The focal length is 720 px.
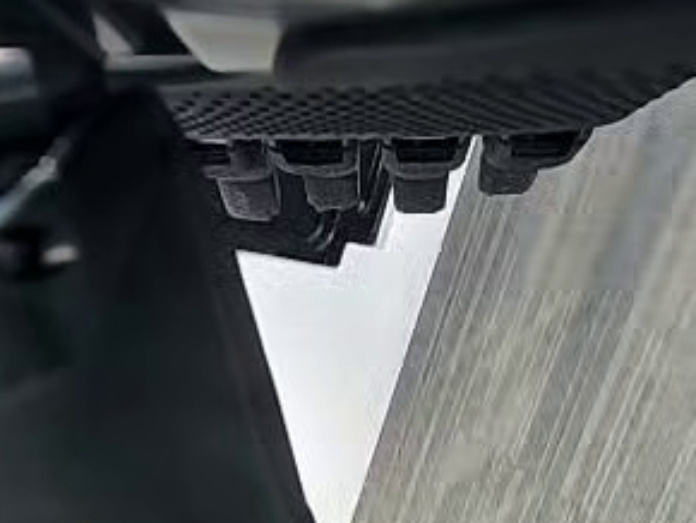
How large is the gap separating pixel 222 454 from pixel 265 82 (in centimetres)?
3.1

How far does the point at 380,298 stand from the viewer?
93.4cm

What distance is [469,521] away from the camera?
894 mm

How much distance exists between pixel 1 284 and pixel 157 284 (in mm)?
11

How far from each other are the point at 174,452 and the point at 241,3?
1.25 inches

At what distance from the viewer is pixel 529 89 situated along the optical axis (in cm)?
7.5

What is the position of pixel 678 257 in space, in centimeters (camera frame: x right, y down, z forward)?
(34.3, -0.4, 74.7)

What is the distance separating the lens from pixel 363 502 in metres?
1.044

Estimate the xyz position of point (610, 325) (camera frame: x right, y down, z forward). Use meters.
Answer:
(0.290, 0.070, 0.789)

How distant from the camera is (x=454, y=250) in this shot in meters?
0.987

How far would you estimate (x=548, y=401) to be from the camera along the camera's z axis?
2.732 ft

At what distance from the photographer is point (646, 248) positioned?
77.5 centimetres

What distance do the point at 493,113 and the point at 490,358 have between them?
33.78 inches

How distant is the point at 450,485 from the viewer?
0.929 meters

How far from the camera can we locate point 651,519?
71.3cm

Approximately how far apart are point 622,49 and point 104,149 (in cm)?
3.9

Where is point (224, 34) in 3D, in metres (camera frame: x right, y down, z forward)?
(-0.009, -0.016, 0.055)
